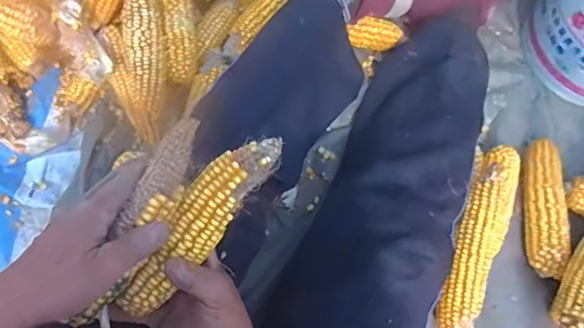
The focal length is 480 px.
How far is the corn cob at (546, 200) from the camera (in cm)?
64.8
